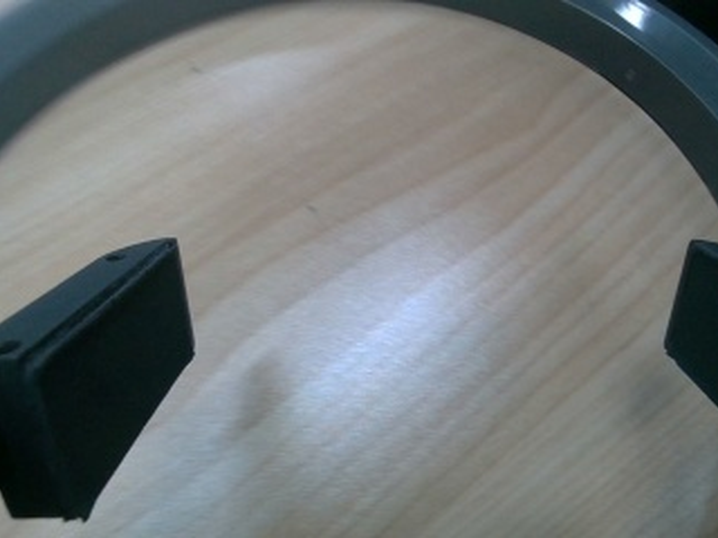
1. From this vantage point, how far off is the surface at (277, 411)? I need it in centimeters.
12.1
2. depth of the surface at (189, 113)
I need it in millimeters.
163
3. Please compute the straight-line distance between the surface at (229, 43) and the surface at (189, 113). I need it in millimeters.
33
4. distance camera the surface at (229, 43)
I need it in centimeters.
17.5
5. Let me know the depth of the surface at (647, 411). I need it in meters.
0.113
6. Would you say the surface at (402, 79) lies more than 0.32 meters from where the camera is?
no
